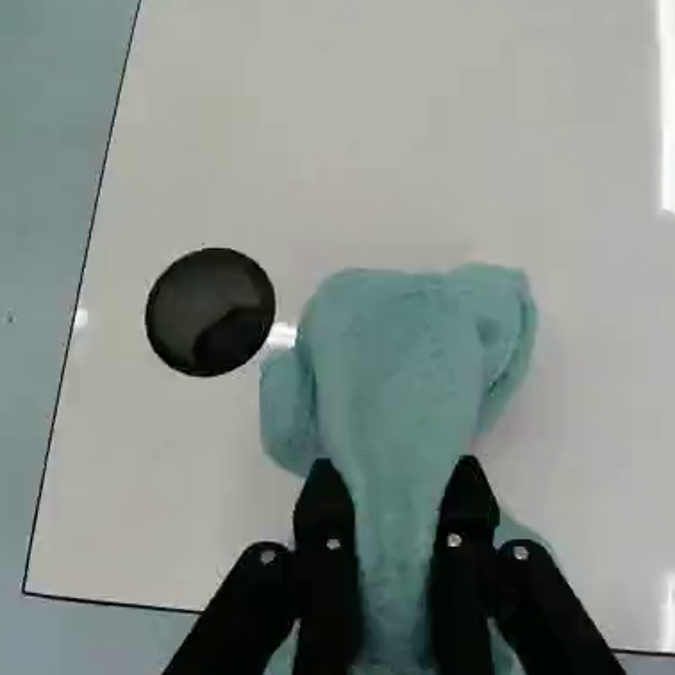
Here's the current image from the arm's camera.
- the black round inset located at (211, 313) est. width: 9.0 centimeters.
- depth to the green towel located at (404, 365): 13.2 centimeters.
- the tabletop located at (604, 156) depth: 28.7 centimeters.
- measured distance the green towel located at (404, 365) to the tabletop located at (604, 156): 25.3 centimeters.
